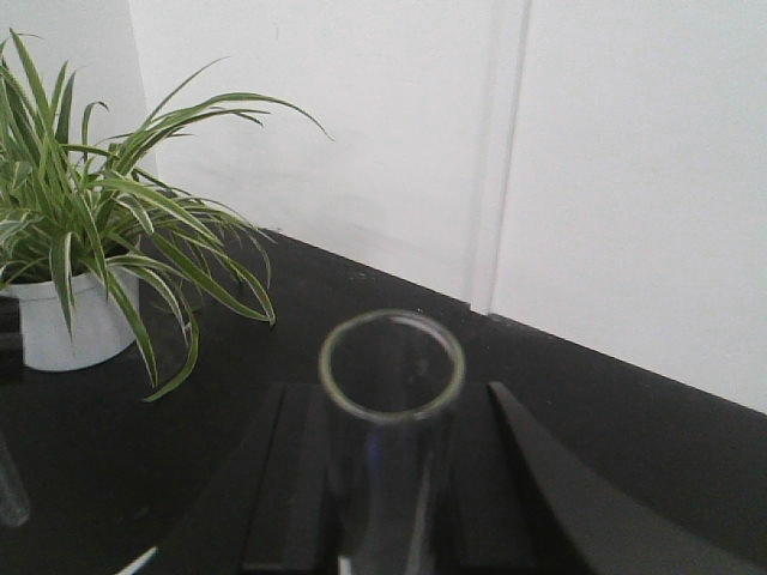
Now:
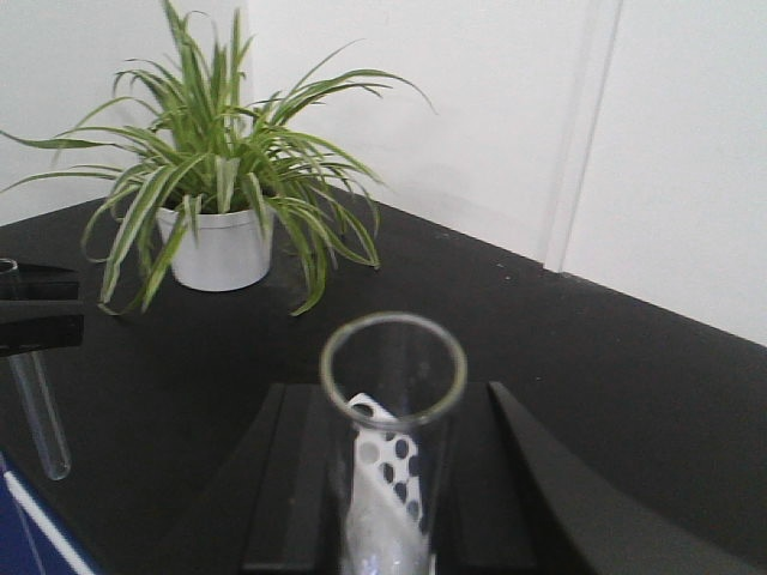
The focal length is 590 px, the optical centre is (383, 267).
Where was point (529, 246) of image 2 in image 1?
[453, 284]
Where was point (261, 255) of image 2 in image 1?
[118, 324]
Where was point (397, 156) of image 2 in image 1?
[303, 186]
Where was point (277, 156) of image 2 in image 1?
[125, 204]
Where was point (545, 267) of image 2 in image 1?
[472, 309]
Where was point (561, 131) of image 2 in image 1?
[473, 153]
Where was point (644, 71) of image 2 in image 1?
[557, 80]
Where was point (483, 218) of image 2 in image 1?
[401, 254]
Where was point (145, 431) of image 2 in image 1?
out of view
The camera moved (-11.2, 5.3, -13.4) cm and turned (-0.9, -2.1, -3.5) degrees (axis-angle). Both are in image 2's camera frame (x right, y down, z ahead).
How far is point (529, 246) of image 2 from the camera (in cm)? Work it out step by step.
Same point in image 1: (453, 284)
Lens distortion: small
Without the rotation = (453, 284) rotated by (0.9, 2.1, 3.5) degrees = (474, 280)
Shift in x = 474 - 529 = -55 px
Pixels from centre = 474 - 383 = 91 px
Depth = (focal length * move right - pixels from centre * move ahead) / shift = (590 * (-11.2) - 91 * (-13.4)) / (-55) = (-6608 - (-1219.4)) / (-55) = -5388.6 / (-55) = 98.0 cm
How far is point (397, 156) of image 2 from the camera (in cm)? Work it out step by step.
Same point in image 1: (303, 186)
Lens distortion: small
Without the rotation = (303, 186) rotated by (0.9, 2.1, 3.5) degrees = (330, 173)
Shift in x = 330 - 397 = -67 px
Pixels from centre = 330 - 383 = -53 px
Depth = (focal length * move right - pixels from centre * move ahead) / shift = (590 * (-11.2) - (-53) * (-13.4)) / (-67) = (-6608 - 710.2) / (-67) = -7318.2 / (-67) = 109.2 cm
